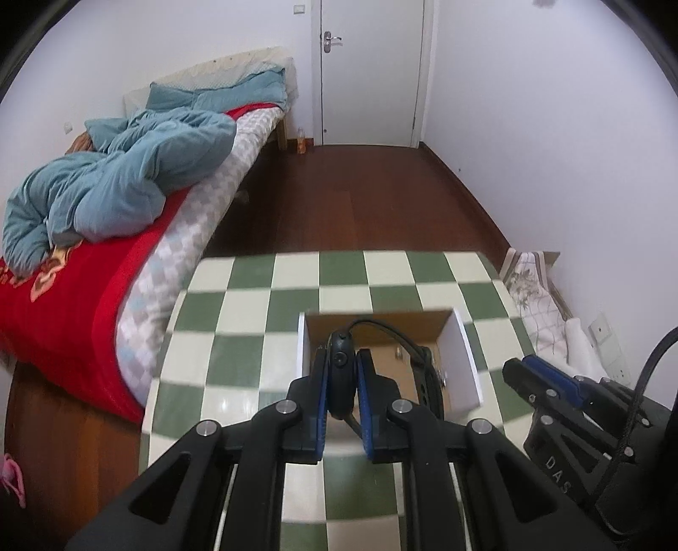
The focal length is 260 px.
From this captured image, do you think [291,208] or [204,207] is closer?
[204,207]

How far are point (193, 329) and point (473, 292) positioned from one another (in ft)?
1.465

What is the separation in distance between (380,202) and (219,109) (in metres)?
1.263

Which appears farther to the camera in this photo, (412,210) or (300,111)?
(300,111)

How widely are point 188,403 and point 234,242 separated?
1008 millimetres

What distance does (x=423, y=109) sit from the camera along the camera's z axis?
5.782 feet

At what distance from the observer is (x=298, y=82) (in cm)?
155.2

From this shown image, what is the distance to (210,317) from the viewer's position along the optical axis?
1.160ft

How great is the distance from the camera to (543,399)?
0.101m

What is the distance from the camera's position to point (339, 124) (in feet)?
6.159

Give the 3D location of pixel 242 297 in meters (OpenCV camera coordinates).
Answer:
(-0.152, 0.015, 0.380)

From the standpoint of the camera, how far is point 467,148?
51.84 inches

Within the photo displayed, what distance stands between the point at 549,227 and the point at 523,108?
1.837 feet

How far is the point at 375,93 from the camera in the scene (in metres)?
1.659

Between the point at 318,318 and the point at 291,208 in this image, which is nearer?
the point at 318,318

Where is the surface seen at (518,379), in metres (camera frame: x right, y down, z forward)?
(0.113, 0.059, 0.130)

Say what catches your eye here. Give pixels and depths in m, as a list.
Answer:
- black smartwatch (342, 364): 0.103 m
- open white cardboard box (465, 355): 0.250 m
- white door (369, 71): 1.508 m

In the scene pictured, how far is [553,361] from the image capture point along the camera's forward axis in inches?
20.23
